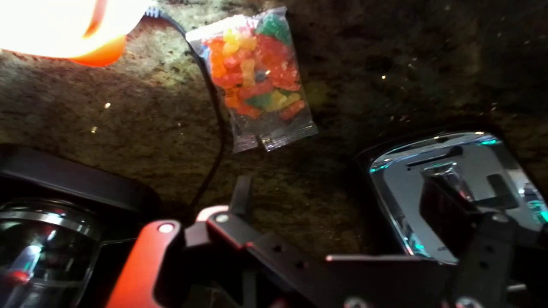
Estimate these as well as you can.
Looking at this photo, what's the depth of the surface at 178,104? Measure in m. approximately 0.327m
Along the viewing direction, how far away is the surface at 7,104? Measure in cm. approximately 31.6cm
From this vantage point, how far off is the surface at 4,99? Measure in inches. approximately 12.3in
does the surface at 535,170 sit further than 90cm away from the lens no
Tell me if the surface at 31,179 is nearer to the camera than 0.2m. no
